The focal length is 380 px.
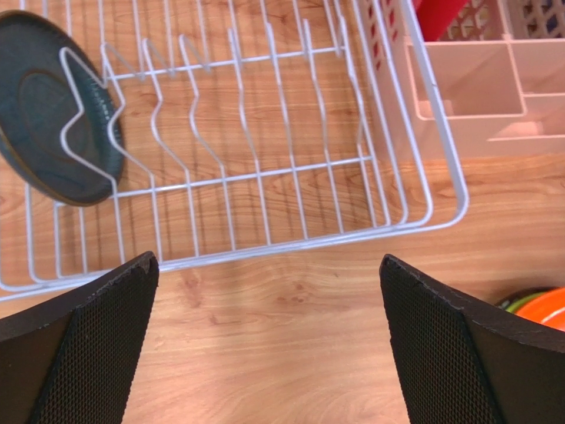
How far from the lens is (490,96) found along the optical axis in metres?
0.324

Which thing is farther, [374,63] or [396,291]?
[374,63]

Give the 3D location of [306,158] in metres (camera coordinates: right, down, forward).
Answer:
(0.022, -0.050, 0.359)

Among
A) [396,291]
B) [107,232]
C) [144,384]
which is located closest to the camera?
[396,291]

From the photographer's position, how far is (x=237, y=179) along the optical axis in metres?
0.347

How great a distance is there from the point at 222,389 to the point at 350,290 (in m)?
0.136

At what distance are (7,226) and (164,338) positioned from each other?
169 millimetres

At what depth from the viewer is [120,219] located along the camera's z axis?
332mm

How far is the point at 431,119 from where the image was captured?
27.9 centimetres

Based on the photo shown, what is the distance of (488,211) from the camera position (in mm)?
362

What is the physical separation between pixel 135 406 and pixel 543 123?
44.2cm

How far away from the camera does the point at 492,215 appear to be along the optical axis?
1.187 ft

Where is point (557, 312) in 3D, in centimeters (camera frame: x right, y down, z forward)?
(22.6, 8.3, 31.8)

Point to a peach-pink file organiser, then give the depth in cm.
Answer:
(507, 97), 30.4 cm

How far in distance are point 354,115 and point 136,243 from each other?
0.236 meters

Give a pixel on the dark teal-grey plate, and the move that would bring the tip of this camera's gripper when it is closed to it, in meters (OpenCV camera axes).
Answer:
[34, 97], offset (-0.167, -0.100, 0.110)

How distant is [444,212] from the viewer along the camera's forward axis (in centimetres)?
35.8

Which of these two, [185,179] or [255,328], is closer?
[255,328]

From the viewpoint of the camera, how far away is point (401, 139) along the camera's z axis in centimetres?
32.2
